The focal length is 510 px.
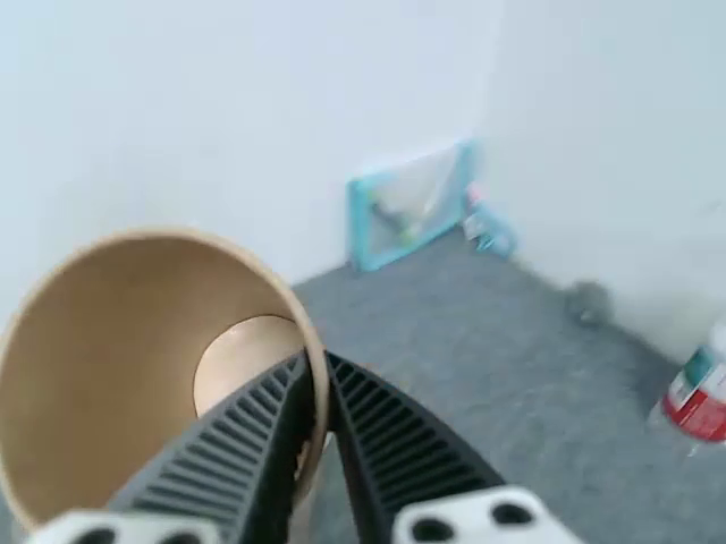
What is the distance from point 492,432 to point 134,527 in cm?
40.3

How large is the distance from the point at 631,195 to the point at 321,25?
366mm

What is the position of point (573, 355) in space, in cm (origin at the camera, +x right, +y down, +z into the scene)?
(23.0, 9.0, 54.1)

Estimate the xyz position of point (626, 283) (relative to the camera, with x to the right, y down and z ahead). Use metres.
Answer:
(0.310, 0.017, 0.588)

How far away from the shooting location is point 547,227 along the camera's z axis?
656 mm

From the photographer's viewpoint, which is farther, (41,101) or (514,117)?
(514,117)

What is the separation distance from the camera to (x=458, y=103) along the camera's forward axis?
25.32 inches

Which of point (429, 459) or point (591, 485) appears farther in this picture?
point (591, 485)

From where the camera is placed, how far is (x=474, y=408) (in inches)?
17.70

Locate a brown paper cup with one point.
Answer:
(126, 341)

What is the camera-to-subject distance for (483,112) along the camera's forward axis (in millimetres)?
685

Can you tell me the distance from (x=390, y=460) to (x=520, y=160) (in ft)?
2.079

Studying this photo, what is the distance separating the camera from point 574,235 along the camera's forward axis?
2.053ft

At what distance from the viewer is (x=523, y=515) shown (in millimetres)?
74

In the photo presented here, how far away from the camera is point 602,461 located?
0.432 metres

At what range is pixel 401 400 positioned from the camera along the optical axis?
0.104m

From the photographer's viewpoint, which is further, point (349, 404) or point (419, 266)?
point (419, 266)

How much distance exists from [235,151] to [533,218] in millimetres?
395
